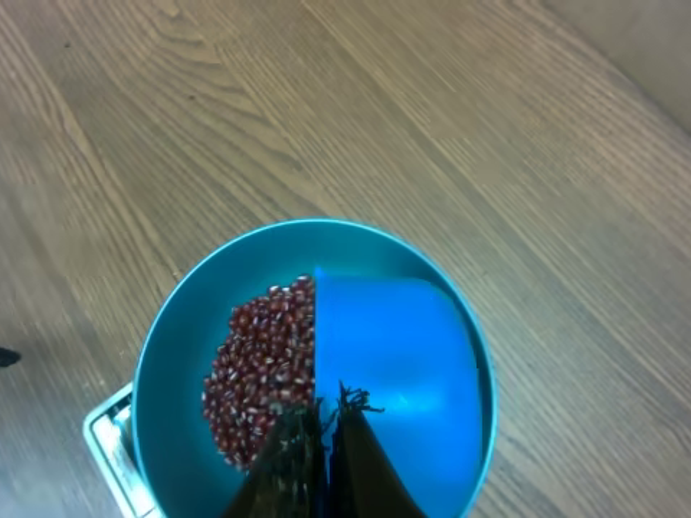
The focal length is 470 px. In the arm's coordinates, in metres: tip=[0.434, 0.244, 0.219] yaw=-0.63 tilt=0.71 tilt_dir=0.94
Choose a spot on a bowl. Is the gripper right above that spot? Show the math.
Bowl: pixel (177, 377)
Spot straight below the gripper: (335, 402)
Offset right in the image ≈ -0.082 m
Offset up in the image ≈ 0.014 m
Image right, in the arm's axes = (cos(yaw), sin(yaw)) = (cos(-0.63), sin(-0.63)) = (0.808, -0.589)
Image up, in the arm's axes = (-sin(yaw), cos(yaw)) = (0.589, 0.808)
Move = offset right × image right + offset up × image up = -0.082 × (0.808, -0.589) + 0.014 × (0.589, 0.808) = (-0.058, 0.060) m
Goal = tip + move = (0.434, 0.244) + (-0.058, 0.060) = (0.376, 0.304) m
Distance to move = √((-0.058)² + 0.060²) = 0.083 m
Lined up (within 0.02 m)? 0.083 ≥ 0.02, so no
